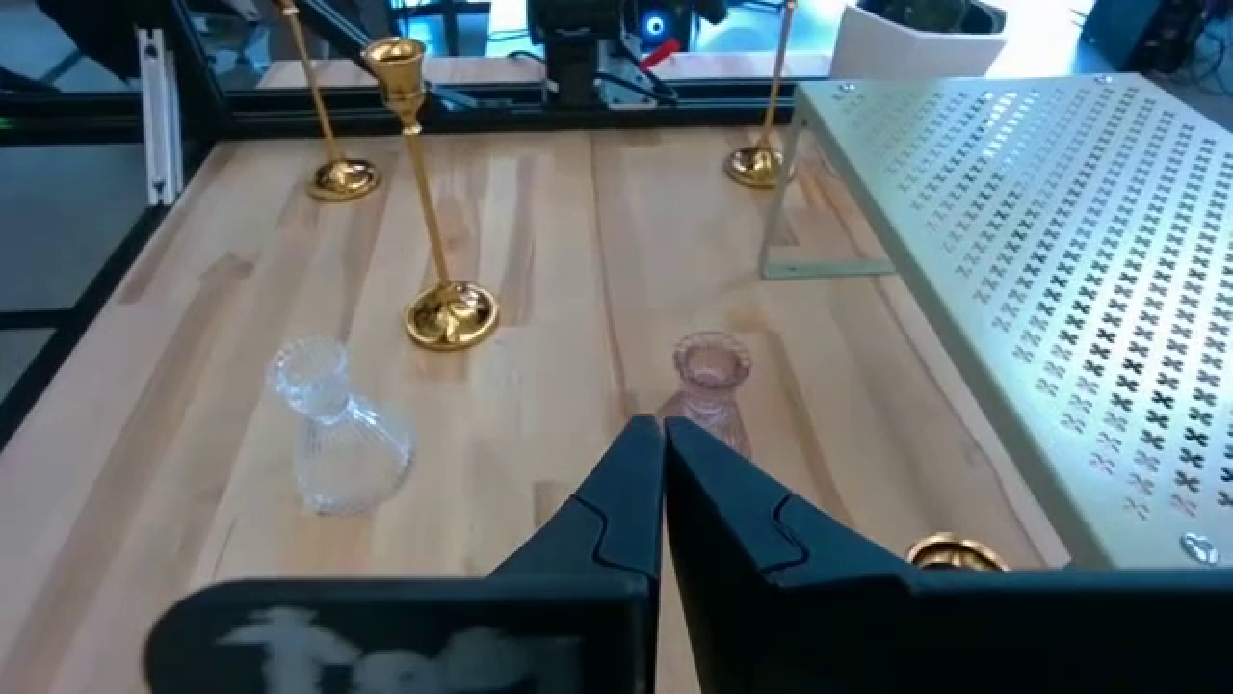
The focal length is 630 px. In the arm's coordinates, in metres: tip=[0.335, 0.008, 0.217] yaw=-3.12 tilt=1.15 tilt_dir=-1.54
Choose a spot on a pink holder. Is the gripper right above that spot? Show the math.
Pink holder: at (711, 376)
Where the gripper would land: below the image
Offset right in the image ≈ 0.033 m
Offset up in the image ≈ 0.143 m
Image right, in the arm's axes = (cos(yaw), sin(yaw)) = (cos(-3.12), sin(-3.12)) = (-1.000, -0.022)
Image up, in the arm's axes = (-sin(yaw), cos(yaw)) = (0.022, -1.000)
Move = offset right * image right + offset up * image up = 0.033 * (-1.000, -0.022) + 0.143 * (0.022, -1.000) = (-0.030, -0.144) m
Target = tip + move = (0.335, 0.008) + (-0.030, -0.144) = (0.305, -0.136) m
Length of the move = sqrt((-0.030)^2 + (-0.144)^2) = 0.147 m
Lined up (within 0.02 m)? 0.147 >= 0.02, so no
